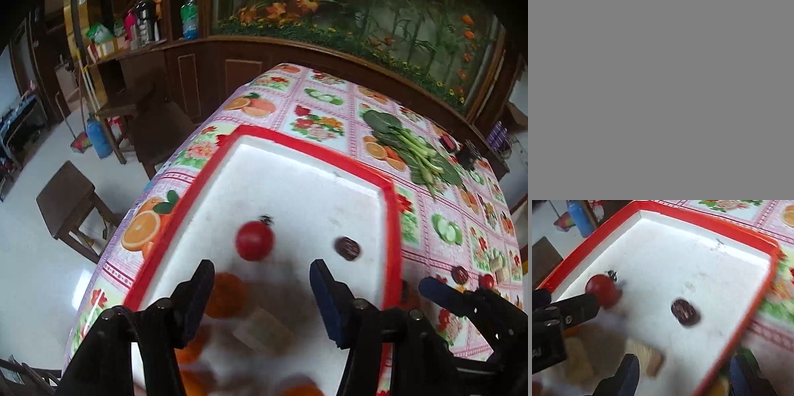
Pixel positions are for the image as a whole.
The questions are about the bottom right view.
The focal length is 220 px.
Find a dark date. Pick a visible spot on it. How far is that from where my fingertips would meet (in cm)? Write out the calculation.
Where the fingertips would meet: at (683, 363), depth ~ 12.9 cm
Dark date: at (686, 312), depth ~ 17.8 cm
Forward = object depth - fingertip depth = 17.8 - 12.9 = 4.9 cm
Right of the fingertips ~ 0.2 cm
Down from the fingertips ~ -2.9 cm
Distance = sqrt(forward**2 + right**2 + down**2) = sqrt(4.9**2 + 0.2**2 + (-2.9)**2) = 5.7 cm
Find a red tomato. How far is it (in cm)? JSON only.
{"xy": [604, 290], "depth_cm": 19.8}
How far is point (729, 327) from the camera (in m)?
0.180
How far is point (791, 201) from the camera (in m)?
0.269
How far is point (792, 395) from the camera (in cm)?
14.0
